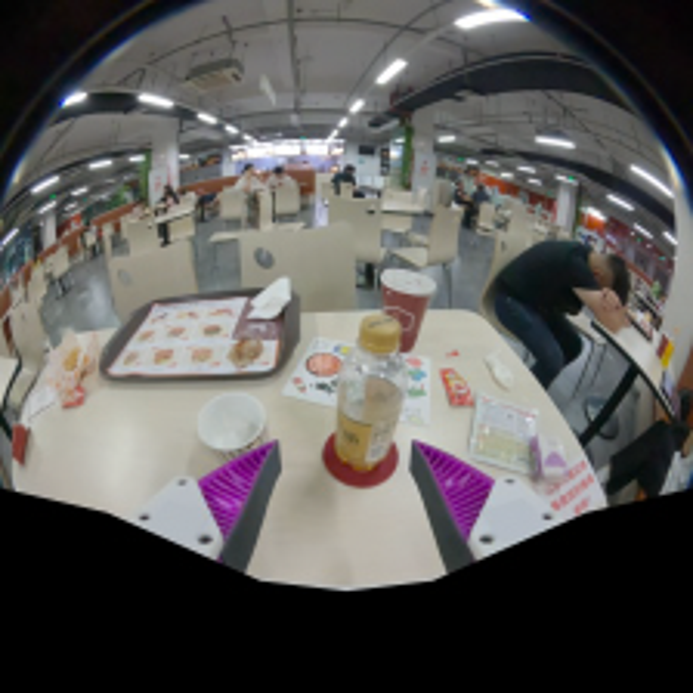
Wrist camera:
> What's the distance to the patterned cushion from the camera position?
Patterned cushion not found
> Give a pixel on a red cup, and its distance along the optical axis in meters.
(416, 304), 0.40 metres
> Tell me the distance from the camera to the red coaster.
0.27 metres
> From this vantage point, how far off is the tray?
0.46 metres
